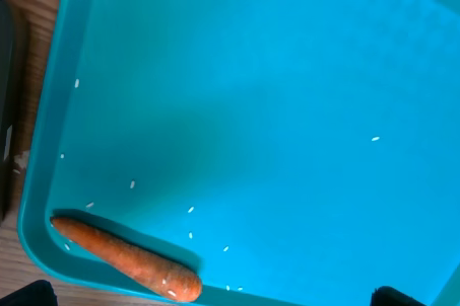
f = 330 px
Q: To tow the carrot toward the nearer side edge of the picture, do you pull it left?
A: yes
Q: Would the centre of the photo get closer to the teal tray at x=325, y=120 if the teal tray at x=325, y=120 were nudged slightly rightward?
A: no
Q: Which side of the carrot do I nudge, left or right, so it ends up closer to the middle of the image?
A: left
